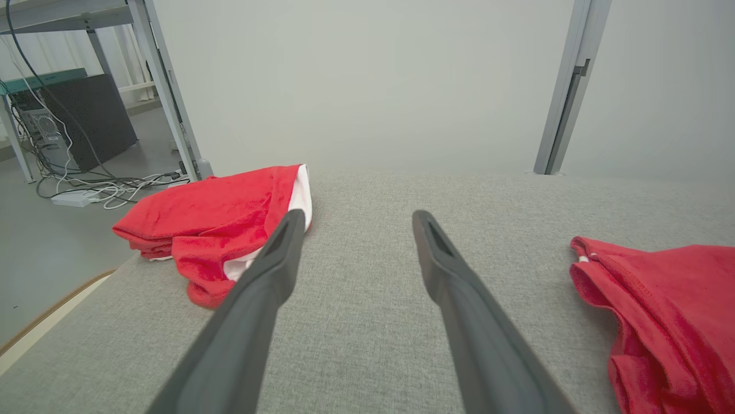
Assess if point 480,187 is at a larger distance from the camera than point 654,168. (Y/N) N.
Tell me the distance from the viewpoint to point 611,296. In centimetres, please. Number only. 17.8
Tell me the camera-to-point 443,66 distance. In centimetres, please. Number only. 61.9
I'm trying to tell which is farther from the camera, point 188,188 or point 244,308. point 188,188
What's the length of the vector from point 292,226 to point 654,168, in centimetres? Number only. 89.3
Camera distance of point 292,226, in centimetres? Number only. 9.3
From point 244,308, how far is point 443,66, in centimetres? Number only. 67.1
